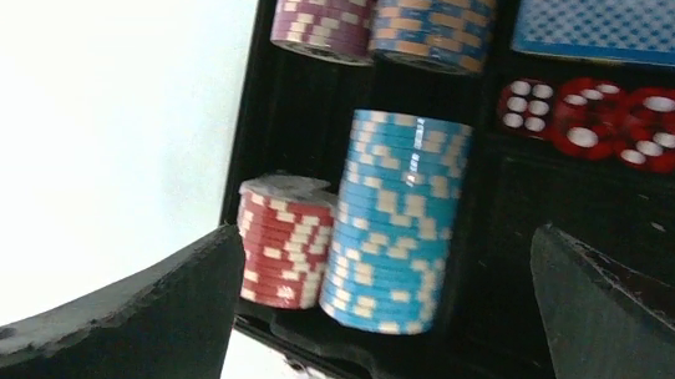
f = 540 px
To grasp the dice @ x=590, y=97, the gripper must open about 18 millimeters.
